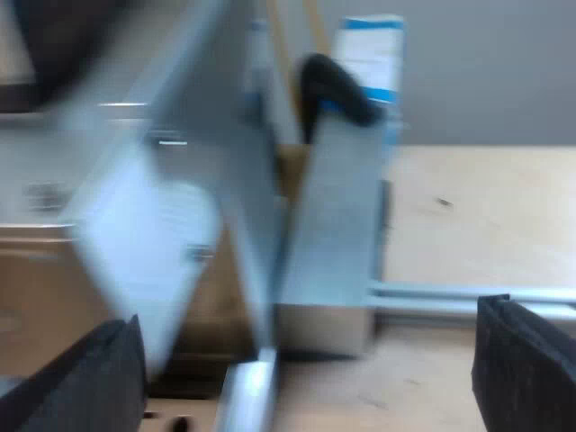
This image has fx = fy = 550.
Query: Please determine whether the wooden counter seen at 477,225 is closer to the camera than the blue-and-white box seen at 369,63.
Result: Yes
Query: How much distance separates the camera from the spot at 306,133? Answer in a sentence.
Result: The camera is 0.678 m from the spot at 306,133.
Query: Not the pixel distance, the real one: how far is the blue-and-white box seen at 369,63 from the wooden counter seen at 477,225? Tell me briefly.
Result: Straight line: 0.261 m.
